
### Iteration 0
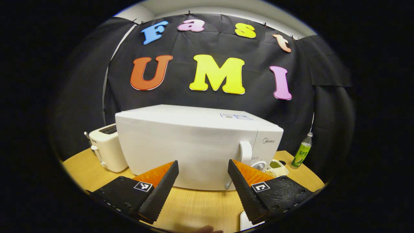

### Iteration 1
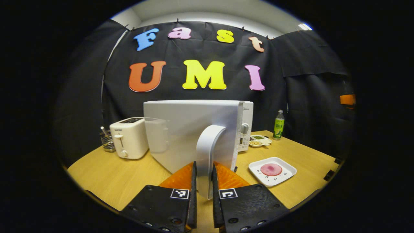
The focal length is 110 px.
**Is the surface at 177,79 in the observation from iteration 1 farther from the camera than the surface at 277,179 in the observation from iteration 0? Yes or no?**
Yes

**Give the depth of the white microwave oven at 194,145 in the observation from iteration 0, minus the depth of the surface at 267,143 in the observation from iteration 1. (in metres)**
-0.274 m

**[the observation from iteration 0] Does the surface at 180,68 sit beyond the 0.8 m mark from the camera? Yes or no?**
No

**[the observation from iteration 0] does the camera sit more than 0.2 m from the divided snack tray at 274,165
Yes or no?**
Yes

